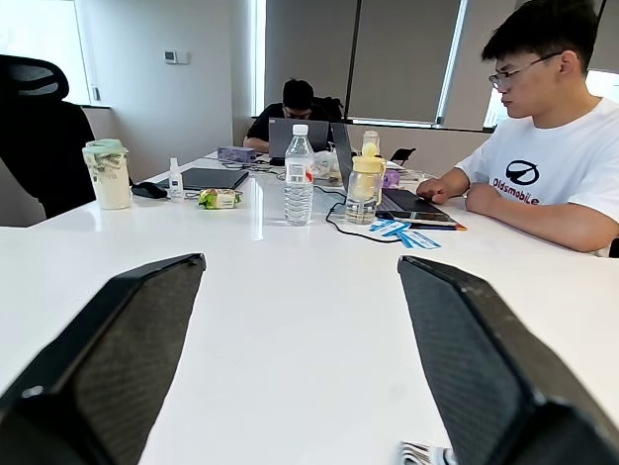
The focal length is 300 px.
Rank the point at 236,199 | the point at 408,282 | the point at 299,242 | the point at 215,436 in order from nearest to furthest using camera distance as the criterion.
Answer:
the point at 408,282, the point at 215,436, the point at 299,242, the point at 236,199

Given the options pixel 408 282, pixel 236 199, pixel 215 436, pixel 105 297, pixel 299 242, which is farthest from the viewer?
pixel 236 199

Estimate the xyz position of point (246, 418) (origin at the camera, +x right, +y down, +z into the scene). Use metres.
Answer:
(-0.054, 0.159, 0.247)

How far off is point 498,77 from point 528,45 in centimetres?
8.9

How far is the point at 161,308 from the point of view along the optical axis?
0.07 meters

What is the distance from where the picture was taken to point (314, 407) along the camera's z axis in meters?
0.26

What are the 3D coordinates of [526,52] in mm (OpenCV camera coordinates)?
(497, -410, 704)

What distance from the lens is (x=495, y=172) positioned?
37.14 inches

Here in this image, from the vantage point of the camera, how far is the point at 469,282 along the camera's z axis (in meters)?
0.07

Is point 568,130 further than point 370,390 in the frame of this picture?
Yes

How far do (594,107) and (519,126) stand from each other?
173mm

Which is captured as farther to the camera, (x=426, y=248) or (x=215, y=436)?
(x=426, y=248)

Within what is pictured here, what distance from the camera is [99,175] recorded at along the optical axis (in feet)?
2.23

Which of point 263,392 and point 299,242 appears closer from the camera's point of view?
point 263,392

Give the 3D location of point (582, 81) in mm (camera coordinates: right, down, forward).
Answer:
(643, -354, 711)

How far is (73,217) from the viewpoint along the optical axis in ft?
2.14

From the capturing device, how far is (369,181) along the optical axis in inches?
28.31

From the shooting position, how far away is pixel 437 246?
64.0 cm

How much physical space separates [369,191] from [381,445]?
0.57 meters

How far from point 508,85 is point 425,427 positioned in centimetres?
83.4

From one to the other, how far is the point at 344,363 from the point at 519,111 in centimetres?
82.6

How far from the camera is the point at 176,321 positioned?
80 millimetres

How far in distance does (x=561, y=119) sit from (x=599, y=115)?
0.247ft
